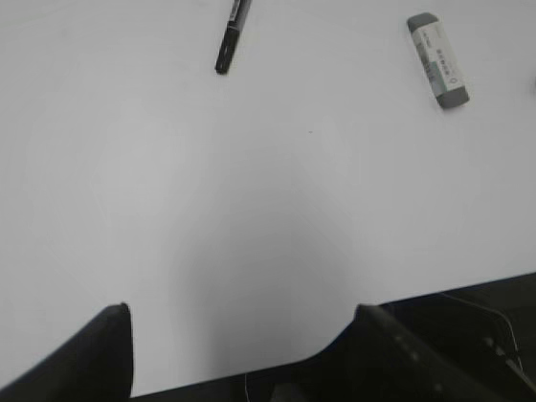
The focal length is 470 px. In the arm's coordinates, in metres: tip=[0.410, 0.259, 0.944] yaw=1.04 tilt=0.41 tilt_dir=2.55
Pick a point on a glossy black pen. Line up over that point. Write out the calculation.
Glossy black pen: at (222, 62)
Where the gripper would land: (226, 276)
Gap right in the picture ≈ -0.004 m
Gap up in the picture ≈ 0.135 m
Picture right, in the arm's axes = (cos(yaw), sin(yaw)) = (cos(1.04), sin(1.04)) = (0.506, 0.862)
Picture up, in the arm's axes = (-sin(yaw), cos(yaw)) = (-0.862, 0.506)
Move = gap right * picture right + gap up * picture up = -0.004 * (0.506, 0.862) + 0.135 * (-0.862, 0.506) = (-0.118, 0.065) m
Target = tip + move = (0.410, 0.259) + (-0.118, 0.065) = (0.292, 0.324) m
Distance to move = sqrt((-0.118)^2 + 0.065^2) = 0.135 m
Lined up before the move (within 0.02 m)? 0.135 >= 0.02, so no
